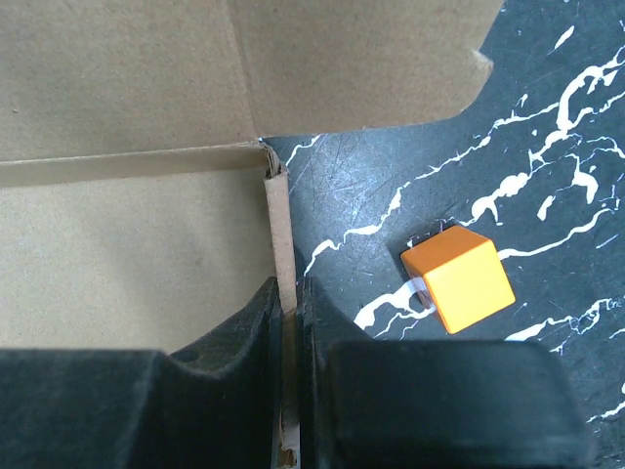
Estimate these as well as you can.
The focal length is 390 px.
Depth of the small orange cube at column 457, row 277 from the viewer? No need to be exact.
The small orange cube at column 457, row 277 sits about 14 cm away.
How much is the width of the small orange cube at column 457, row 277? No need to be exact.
Maybe 3 cm.
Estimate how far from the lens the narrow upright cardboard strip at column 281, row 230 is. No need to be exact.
Roughly 12 cm from the viewpoint.
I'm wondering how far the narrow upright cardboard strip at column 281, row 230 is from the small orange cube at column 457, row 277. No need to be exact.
Around 7 cm, point to point.
